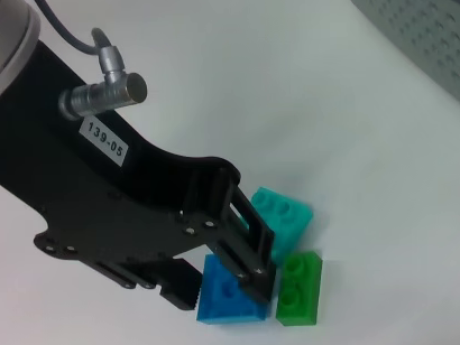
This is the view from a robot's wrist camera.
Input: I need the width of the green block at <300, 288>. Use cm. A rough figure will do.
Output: About 2 cm.
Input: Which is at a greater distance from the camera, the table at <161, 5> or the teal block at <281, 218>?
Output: The table sits farther back.
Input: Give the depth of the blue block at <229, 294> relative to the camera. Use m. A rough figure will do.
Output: 0.31 m or so.
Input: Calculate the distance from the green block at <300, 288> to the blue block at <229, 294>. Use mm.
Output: 33 mm
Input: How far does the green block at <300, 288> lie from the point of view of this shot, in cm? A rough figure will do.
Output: I'd say 30 cm.
